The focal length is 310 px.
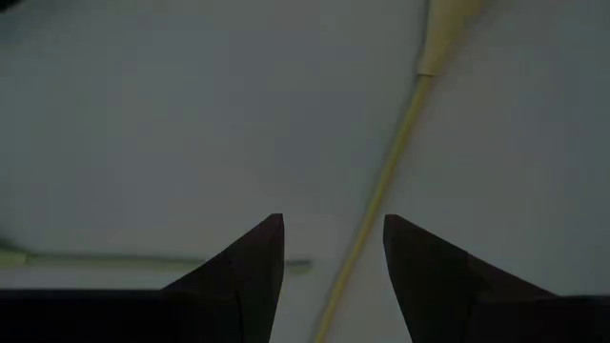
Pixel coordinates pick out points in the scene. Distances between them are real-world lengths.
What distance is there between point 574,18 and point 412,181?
95 mm

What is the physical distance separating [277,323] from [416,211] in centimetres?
10.3

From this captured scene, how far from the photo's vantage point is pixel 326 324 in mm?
175

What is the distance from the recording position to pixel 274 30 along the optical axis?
0.156 metres

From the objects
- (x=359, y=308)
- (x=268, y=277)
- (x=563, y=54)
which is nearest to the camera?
(x=268, y=277)

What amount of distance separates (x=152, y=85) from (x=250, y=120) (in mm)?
61

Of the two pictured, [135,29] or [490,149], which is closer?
[490,149]

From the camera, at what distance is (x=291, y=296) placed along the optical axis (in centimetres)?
17.7

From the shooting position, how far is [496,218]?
0.148 metres

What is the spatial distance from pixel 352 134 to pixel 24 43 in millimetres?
204

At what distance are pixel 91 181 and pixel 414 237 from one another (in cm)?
19.6

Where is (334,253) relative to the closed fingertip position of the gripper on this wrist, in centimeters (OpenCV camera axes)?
(0.4, 2.5, 5.9)

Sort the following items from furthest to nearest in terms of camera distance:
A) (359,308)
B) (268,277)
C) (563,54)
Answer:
(359,308), (563,54), (268,277)

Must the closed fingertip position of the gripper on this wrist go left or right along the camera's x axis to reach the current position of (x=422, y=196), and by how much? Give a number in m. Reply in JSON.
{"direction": "right", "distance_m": 0.046}

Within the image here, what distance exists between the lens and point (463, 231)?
0.152 meters

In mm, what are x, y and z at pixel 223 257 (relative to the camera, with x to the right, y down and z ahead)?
(-20, 19, 72)

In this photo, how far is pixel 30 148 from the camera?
196 millimetres

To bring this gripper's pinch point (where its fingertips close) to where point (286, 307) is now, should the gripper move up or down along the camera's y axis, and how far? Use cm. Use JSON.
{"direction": "down", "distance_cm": 5.9}

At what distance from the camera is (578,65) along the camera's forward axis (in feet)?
0.432

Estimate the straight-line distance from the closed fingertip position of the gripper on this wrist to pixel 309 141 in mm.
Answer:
64

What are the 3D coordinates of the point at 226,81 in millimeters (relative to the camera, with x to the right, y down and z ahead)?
(-44, -49, 165)

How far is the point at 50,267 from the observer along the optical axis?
0.683 feet

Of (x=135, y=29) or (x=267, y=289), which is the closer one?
(x=267, y=289)

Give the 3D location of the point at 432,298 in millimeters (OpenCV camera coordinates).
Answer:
(29, 30, 73)

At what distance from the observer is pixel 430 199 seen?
153 millimetres
